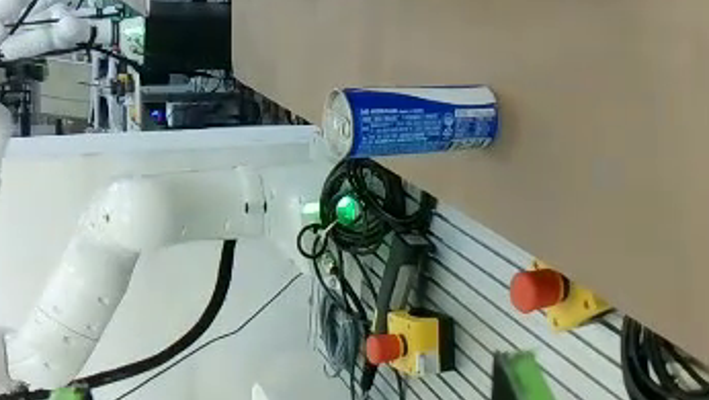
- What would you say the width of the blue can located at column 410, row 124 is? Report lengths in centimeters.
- 5.1 cm.
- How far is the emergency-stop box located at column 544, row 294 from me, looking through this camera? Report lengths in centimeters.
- 60.2 cm.
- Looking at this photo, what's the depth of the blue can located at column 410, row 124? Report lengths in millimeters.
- 544 mm.
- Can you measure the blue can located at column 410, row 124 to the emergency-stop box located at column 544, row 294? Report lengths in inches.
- 7.9 in.
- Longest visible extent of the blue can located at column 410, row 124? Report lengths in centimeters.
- 13.9 cm.
